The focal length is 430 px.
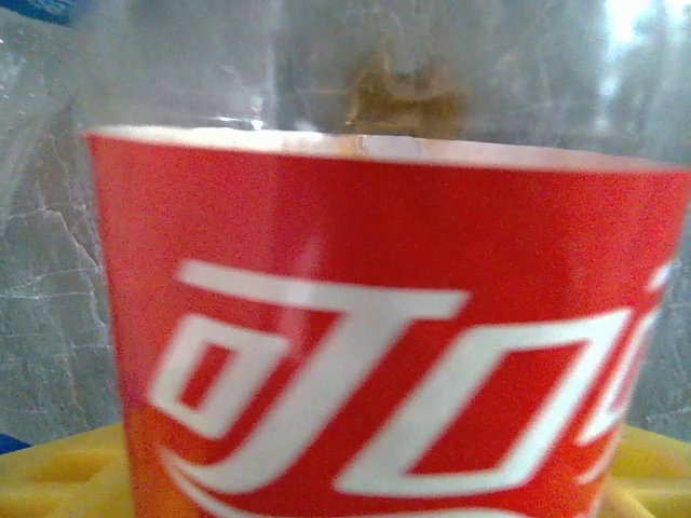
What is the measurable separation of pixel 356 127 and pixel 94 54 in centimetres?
5.8

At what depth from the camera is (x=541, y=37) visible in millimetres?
71

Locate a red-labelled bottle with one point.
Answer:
(378, 345)

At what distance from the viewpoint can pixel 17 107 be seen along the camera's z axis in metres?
0.096

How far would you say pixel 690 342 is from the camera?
0.079 meters

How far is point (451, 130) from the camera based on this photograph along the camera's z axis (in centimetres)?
7.8

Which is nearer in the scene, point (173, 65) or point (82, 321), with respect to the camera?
point (173, 65)

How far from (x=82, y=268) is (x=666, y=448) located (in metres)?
0.125

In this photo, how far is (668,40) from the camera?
6.7cm

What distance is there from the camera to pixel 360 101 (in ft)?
0.262

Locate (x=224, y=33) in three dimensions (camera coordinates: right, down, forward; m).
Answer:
(-0.023, -0.044, 0.082)

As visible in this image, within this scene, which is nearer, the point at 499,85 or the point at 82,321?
the point at 499,85

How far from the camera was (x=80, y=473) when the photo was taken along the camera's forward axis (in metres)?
0.072

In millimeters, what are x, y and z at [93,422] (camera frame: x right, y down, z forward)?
(-71, 46, 120)

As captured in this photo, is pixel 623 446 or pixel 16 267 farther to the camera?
pixel 16 267

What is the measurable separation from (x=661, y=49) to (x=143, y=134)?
9.8 cm

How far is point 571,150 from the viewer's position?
75 mm

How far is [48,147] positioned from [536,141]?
10.5 centimetres
